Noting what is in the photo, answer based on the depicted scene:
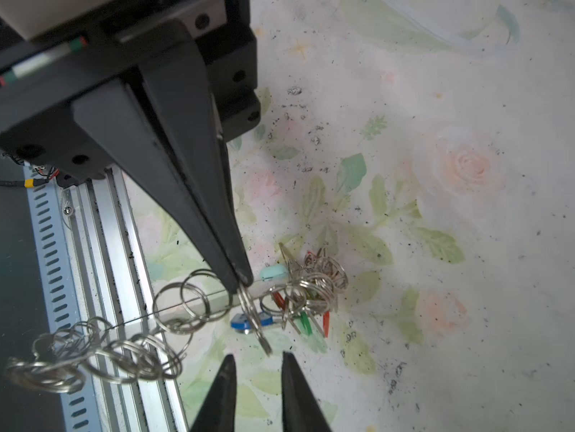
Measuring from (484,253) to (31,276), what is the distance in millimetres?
518

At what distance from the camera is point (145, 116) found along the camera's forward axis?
0.08 meters

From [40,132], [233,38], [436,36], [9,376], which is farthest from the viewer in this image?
[436,36]

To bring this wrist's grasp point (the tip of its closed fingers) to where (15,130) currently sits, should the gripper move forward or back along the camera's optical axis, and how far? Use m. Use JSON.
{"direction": "back", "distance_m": 0.022}

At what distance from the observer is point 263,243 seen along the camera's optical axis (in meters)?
0.27

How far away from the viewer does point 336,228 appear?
278mm

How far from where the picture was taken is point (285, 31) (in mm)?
342

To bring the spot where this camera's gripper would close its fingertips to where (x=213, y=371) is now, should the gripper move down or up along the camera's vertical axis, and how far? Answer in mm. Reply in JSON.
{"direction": "down", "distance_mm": 98}

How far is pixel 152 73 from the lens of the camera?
0.08 metres

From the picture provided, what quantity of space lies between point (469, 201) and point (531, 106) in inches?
5.11

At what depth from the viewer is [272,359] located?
0.798 feet

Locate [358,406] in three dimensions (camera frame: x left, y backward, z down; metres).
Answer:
(-0.068, -0.236, 0.173)

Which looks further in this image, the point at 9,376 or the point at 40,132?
the point at 9,376

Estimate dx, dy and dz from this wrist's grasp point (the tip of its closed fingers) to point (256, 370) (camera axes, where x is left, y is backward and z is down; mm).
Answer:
(21, -150, 94)

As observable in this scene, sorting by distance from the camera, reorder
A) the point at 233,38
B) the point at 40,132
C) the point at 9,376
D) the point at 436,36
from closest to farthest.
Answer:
the point at 40,132
the point at 233,38
the point at 9,376
the point at 436,36

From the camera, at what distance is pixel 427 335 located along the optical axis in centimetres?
25.4

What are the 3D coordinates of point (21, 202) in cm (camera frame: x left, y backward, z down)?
(35.4, -27.9, -1.8)

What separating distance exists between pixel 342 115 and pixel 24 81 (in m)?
0.29

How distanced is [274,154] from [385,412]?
277 millimetres

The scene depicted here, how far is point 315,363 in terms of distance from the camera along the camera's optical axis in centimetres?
24.4

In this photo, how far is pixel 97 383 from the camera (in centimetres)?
23.2

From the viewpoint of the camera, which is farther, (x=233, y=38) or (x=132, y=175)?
(x=233, y=38)

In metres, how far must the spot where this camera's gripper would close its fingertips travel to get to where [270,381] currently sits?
0.18

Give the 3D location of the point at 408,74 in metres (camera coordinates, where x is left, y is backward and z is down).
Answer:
(-0.144, -0.326, -0.161)

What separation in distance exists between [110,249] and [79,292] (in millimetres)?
58

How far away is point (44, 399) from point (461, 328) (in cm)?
44.7

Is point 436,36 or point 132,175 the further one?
point 436,36
